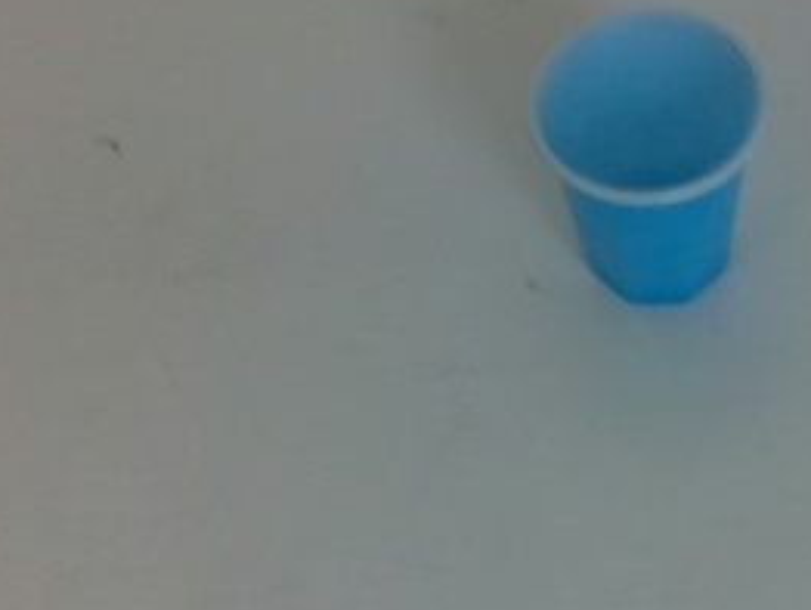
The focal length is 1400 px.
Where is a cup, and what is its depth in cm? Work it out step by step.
Location: (645, 88)
Endpoints: (646, 10), (646, 301)
Span in the image = 301 - 10 = 291 px
Real span ≈ 9.2 cm
Distance from the camera = focal length * real span / span in the image = 1400 * 9.2 / 291 = 44.3 cm
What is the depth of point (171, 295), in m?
0.489
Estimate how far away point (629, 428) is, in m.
0.450
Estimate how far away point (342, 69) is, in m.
0.533
